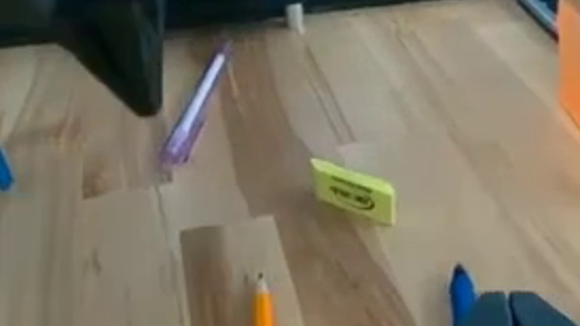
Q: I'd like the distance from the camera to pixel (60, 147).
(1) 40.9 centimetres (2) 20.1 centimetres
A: (1) 40.9 centimetres
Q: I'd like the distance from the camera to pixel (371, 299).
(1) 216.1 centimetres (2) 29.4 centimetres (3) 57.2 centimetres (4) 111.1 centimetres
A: (2) 29.4 centimetres
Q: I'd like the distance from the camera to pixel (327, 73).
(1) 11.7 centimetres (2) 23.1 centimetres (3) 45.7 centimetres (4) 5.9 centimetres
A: (3) 45.7 centimetres
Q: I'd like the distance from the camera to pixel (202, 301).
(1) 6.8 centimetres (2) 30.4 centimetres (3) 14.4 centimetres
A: (2) 30.4 centimetres
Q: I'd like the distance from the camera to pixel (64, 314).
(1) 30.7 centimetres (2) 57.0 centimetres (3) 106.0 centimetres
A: (1) 30.7 centimetres
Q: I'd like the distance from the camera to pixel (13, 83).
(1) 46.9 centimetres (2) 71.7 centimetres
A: (1) 46.9 centimetres
